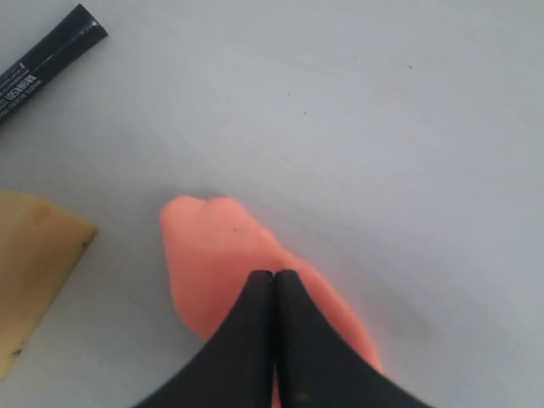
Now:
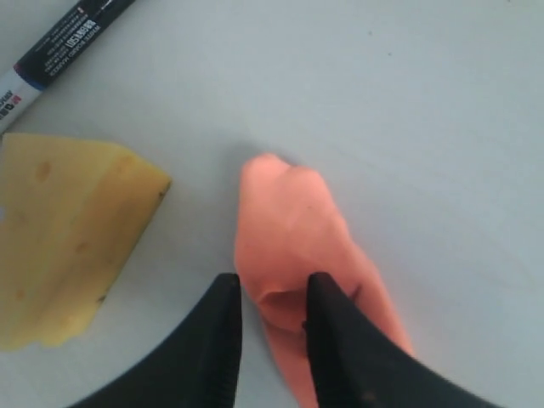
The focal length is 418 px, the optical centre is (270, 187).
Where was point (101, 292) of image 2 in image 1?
[16, 346]
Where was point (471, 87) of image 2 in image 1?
[375, 143]
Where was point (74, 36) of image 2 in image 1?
[14, 90]
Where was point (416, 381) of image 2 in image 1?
on the gripper
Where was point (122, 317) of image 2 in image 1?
[38, 371]
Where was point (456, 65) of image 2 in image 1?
[362, 123]
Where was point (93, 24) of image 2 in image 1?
[34, 78]
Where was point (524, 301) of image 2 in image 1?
[421, 347]
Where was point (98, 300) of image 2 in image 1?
[13, 354]
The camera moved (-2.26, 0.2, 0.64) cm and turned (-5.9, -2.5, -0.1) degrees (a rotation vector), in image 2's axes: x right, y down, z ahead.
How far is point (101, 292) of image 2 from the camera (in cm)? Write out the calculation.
Match in image 1: (16, 346)
Lens distortion: small
With the camera's turn undone = (16, 346) rotated by (5.9, 2.5, 0.1) degrees = (48, 295)
Shift in x = 48 - 101 = -53 px
Pixels from centre = 48 - 270 = -222 px
Depth = (focal length * move right - pixels from centre * move ahead) / shift = (418 * (-2.26) - (-222) * 0.64) / (-53) = (-944.68 - (-142.08)) / (-53) = -802.6 / (-53) = 15.1 cm
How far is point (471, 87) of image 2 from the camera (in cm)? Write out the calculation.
Match in image 1: (375, 143)
Lens distortion: small
With the camera's turn undone = (375, 143) rotated by (5.9, 2.5, 0.1) degrees = (397, 98)
Shift in x = 397 - 471 = -74 px
Pixels from centre = 397 - 270 = 127 px
Depth = (focal length * move right - pixels from centre * move ahead) / shift = (418 * (-2.26) - 127 * 0.64) / (-74) = (-944.68 - 81.28) / (-74) = -1025.96 / (-74) = 13.9 cm
